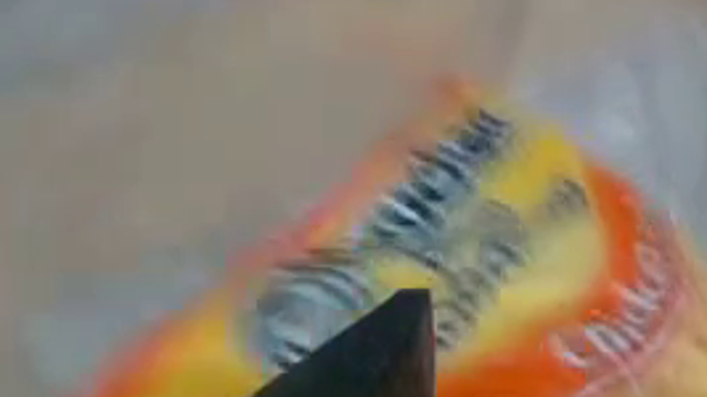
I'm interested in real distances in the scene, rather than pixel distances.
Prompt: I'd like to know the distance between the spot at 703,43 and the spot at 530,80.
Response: About 5.3 cm

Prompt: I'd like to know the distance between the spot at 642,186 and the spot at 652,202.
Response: About 0.5 cm

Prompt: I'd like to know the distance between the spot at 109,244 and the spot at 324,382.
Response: About 14.9 cm

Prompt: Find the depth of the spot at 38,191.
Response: About 22.3 cm

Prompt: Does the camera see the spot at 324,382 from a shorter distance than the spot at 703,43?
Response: Yep

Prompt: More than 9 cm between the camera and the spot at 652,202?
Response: Yep

